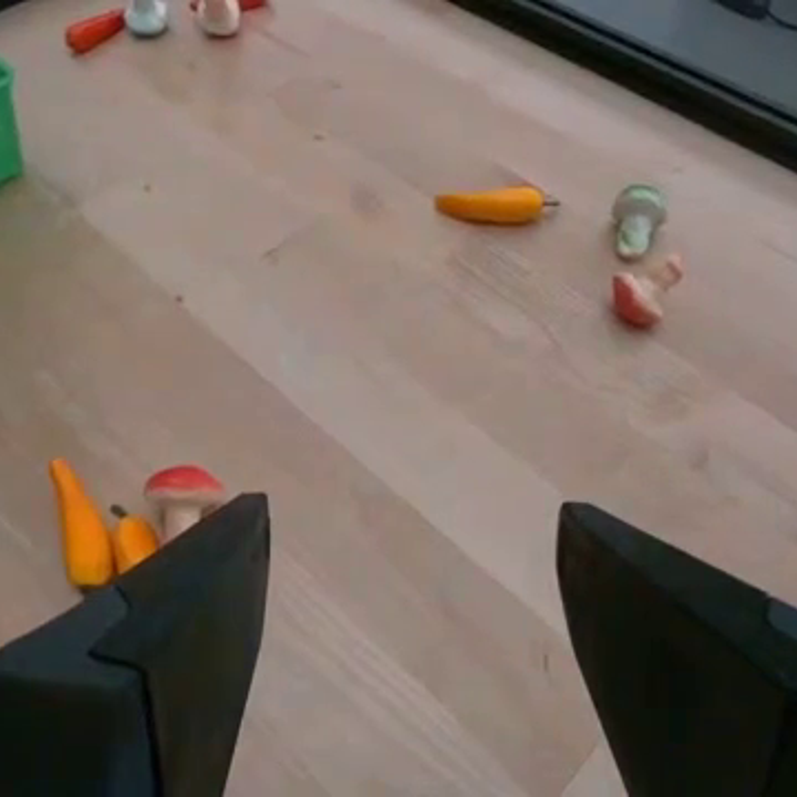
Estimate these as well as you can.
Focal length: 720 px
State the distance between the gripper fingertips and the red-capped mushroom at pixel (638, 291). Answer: ~253 millimeters
